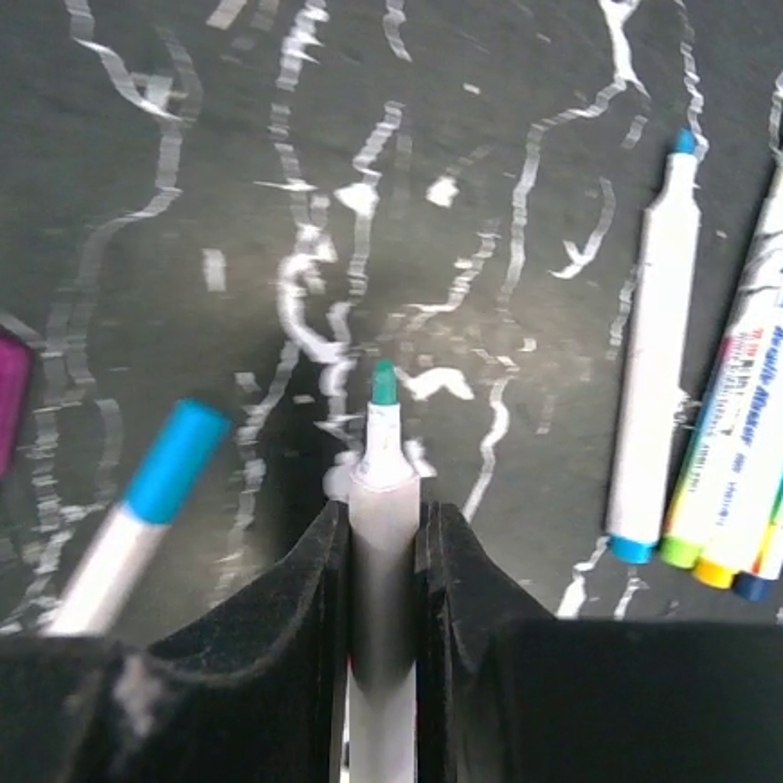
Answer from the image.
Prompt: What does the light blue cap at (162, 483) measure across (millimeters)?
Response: Roughly 13 millimetres.

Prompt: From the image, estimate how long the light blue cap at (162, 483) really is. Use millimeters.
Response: Roughly 31 millimetres.

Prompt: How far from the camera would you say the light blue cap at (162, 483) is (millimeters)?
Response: Roughly 168 millimetres.

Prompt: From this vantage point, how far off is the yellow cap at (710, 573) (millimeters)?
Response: Roughly 192 millimetres.

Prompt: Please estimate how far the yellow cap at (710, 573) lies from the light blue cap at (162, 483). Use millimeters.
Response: Roughly 144 millimetres.

